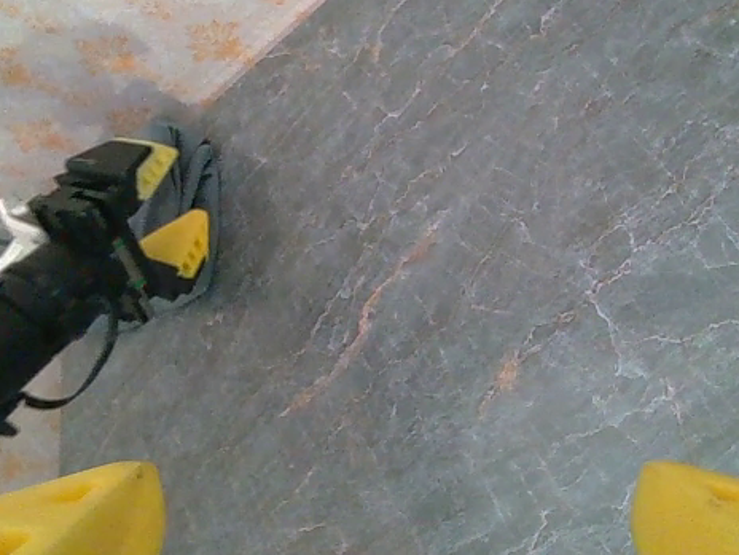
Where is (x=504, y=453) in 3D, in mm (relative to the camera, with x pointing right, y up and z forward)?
(71, -93, 328)

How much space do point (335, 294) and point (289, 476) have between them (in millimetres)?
129

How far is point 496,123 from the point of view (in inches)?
14.55

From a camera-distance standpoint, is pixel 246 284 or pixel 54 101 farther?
pixel 54 101

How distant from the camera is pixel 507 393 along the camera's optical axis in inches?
13.13

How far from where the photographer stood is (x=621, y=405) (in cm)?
29.1

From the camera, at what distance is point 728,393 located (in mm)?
262

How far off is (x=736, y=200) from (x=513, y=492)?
0.179 meters

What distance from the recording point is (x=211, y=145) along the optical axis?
56.6 centimetres

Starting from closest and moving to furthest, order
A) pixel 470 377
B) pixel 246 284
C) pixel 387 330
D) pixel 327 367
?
pixel 470 377, pixel 387 330, pixel 327 367, pixel 246 284

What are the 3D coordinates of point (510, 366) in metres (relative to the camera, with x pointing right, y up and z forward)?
(0.076, -0.048, 0.336)

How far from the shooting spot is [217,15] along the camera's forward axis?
0.517 m

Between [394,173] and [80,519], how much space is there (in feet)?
1.186

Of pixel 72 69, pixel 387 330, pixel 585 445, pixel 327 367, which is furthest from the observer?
pixel 72 69

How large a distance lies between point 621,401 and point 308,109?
327 millimetres

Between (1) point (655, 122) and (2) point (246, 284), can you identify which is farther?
(2) point (246, 284)

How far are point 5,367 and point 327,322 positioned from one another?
0.631 feet

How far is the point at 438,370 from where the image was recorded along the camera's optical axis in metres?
0.366

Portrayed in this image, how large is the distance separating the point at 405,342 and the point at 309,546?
14.9 centimetres

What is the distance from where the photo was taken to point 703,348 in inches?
10.70

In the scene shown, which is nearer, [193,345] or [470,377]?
[470,377]

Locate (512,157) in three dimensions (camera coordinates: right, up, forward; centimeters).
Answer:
(8.3, 7.0, 35.8)

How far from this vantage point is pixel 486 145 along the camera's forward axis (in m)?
0.371
